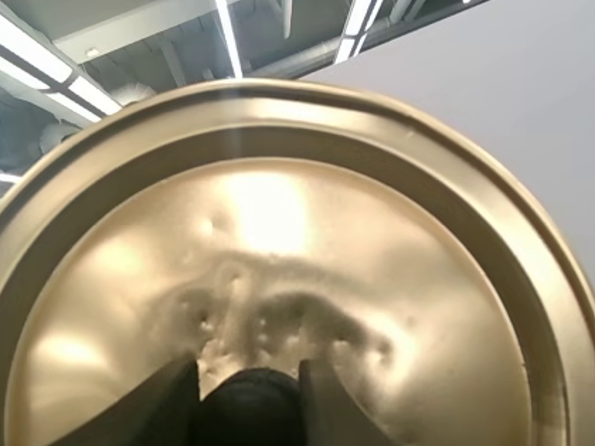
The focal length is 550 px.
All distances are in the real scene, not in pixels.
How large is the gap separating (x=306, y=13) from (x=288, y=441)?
3.861 meters

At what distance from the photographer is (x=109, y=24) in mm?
2718

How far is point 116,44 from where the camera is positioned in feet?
9.431

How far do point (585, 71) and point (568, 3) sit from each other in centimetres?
7.2

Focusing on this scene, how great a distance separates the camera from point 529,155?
1.408 ft

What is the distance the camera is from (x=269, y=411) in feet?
0.377

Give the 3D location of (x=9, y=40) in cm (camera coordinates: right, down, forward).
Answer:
(-79.5, -50.4, 154.4)

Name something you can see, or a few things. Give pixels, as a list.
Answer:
- lid (269,235)

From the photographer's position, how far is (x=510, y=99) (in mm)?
450

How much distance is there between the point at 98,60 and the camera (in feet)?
10.578

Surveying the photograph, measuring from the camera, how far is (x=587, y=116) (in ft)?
1.434

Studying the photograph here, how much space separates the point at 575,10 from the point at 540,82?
8.4 cm

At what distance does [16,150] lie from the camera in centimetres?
307.7

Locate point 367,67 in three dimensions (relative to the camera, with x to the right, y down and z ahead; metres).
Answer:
(0.060, -0.133, 0.473)
